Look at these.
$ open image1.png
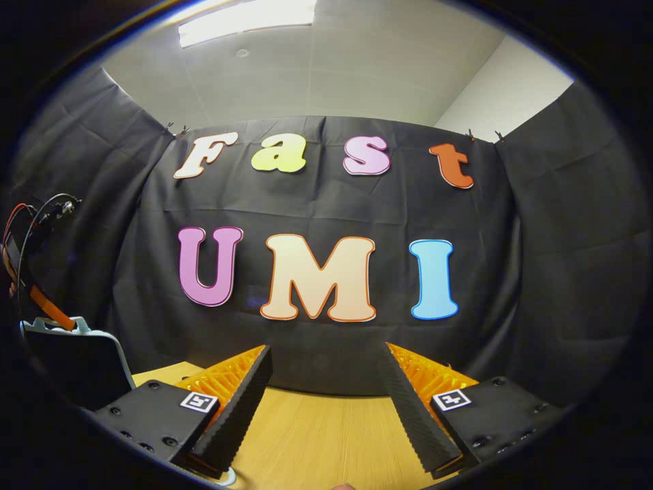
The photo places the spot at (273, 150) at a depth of 85.4 centimeters.
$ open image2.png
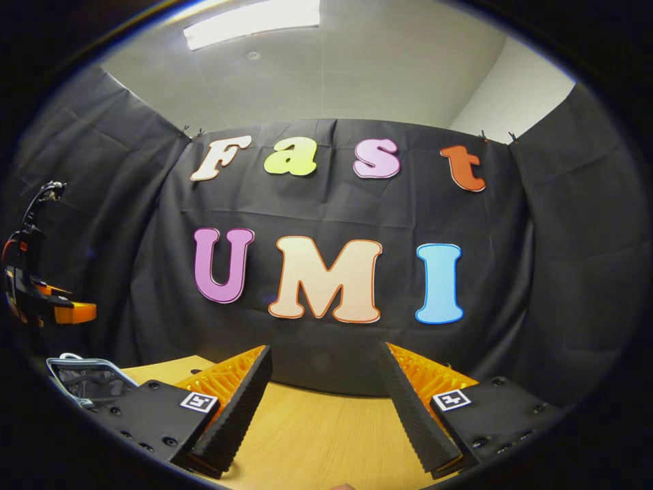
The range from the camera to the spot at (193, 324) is 69.8 centimeters.
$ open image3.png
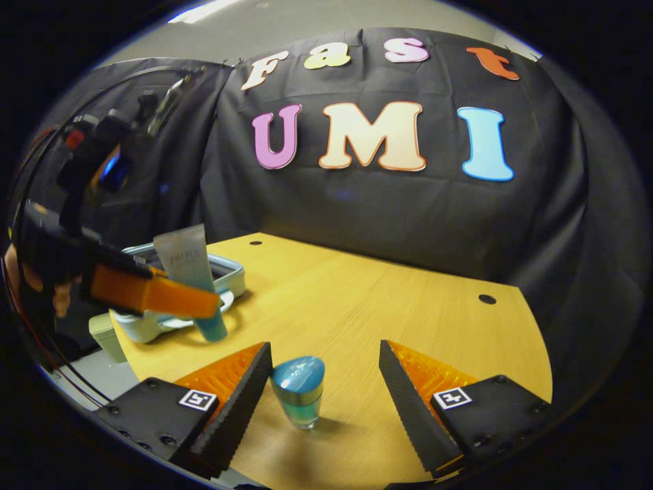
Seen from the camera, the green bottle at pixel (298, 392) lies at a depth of 10.9 centimeters.
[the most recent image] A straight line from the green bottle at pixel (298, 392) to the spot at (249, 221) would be 100.2 centimeters long.
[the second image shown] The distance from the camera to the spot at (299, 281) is 71.4 centimeters.
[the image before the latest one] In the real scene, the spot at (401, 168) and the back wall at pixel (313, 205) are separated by 41.2 centimeters, point to point.
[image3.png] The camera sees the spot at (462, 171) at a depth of 58.3 centimeters.
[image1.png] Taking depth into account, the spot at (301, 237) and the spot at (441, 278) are 51.6 centimeters apart.
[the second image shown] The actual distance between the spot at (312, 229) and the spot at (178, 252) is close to 58.2 centimeters.
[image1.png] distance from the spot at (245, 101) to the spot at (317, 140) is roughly 177.2 centimeters
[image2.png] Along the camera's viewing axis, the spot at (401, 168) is 82.6 centimeters out.
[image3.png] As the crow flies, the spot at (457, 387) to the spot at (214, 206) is 124.1 centimeters.
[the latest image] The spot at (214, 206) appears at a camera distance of 106.3 centimeters.
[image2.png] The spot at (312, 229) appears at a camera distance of 75.7 centimeters.
